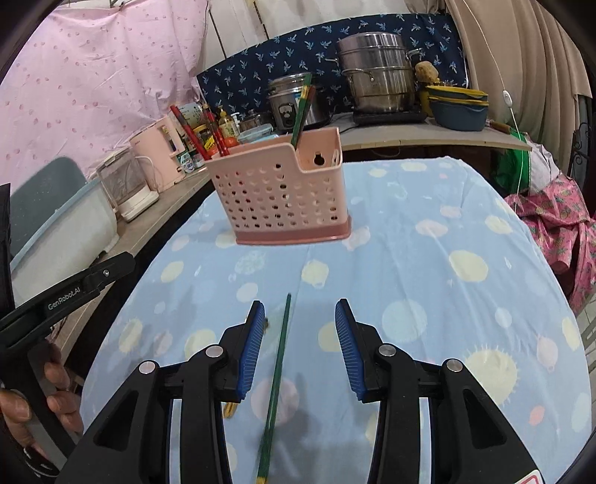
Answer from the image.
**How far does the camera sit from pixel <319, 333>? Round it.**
0.22 m.

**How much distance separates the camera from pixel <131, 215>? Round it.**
0.56 m.

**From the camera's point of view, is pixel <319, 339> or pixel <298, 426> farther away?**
Pixel <319, 339>.

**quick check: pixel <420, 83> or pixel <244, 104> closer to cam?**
Pixel <420, 83>.

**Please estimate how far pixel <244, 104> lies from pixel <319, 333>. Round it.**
1.33 m.

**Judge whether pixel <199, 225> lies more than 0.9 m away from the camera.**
No.

